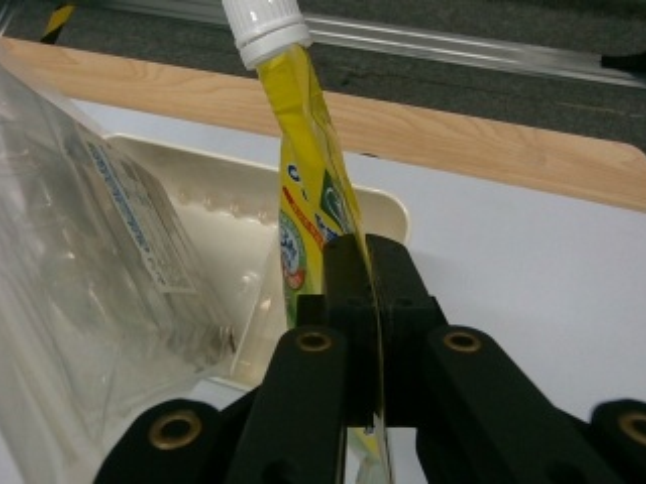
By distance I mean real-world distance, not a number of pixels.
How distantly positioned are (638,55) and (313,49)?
2.625 feet

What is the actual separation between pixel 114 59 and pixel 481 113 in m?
0.88

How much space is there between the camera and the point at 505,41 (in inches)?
44.53

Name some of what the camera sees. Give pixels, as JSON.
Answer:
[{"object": "yellow pouch", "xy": [305, 182]}]

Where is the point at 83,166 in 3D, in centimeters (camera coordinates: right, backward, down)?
(-10.4, -19.0, -3.3)

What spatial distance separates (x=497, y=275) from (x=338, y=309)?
302 millimetres

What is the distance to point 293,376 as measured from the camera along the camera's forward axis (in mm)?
63

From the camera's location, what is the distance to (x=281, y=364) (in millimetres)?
66

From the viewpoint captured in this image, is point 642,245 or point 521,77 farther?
point 521,77

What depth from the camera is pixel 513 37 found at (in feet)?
3.72

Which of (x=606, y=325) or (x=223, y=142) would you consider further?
(x=223, y=142)

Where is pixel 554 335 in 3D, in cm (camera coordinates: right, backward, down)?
(17.6, -33.3, 7.2)

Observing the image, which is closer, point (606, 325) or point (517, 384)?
point (517, 384)

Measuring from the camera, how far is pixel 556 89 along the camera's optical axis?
3.569ft

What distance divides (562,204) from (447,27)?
97.1cm

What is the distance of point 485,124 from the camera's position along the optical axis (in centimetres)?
41.4

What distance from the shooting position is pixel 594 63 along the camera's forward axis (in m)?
1.09

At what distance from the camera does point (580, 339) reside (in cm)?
33.1
